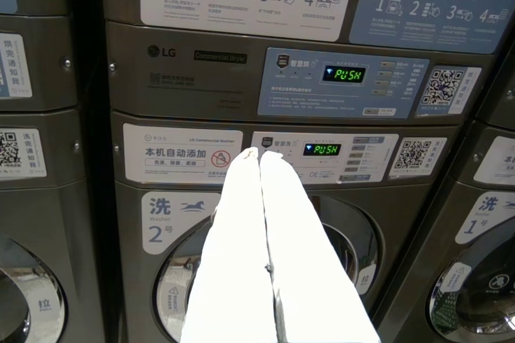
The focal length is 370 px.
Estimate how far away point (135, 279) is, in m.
0.777
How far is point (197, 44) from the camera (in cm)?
50.9
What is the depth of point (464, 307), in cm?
100.3
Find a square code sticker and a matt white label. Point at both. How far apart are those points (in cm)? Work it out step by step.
Square code sticker: at (6, 149), depth ≈ 56.0 cm
Matt white label: at (285, 10), depth ≈ 50.1 cm
Gap in the image plane ≈ 46.1 cm
Depth gap = 56.0 - 50.1 = 5.9 cm
Straight-line distance = √(gap in the image plane² + depth gap²) = √(46.1² + 5.9²) = 46.5 cm
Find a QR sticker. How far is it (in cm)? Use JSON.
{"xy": [444, 82], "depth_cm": 62.1}
